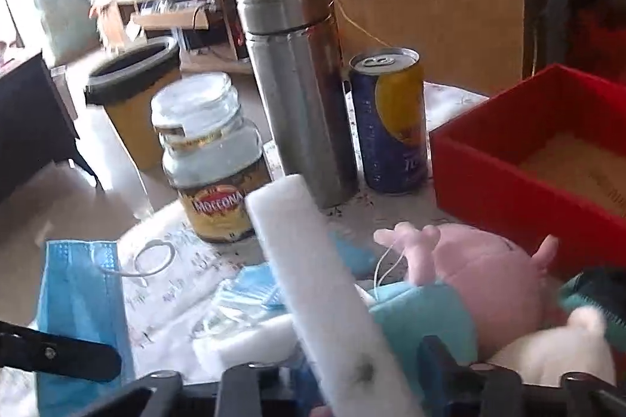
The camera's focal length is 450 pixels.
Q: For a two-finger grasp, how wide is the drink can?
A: The drink can measures 0.052 meters across.
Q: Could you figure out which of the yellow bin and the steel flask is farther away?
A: Between the steel flask and the yellow bin, the one that lies farther from the camera is the yellow bin.
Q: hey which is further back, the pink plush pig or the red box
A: Given the pink plush pig and the red box, the farther one from the lens is the red box.
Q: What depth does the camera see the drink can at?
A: Relative to the camera, the drink can sits at a depth of 0.316 meters.
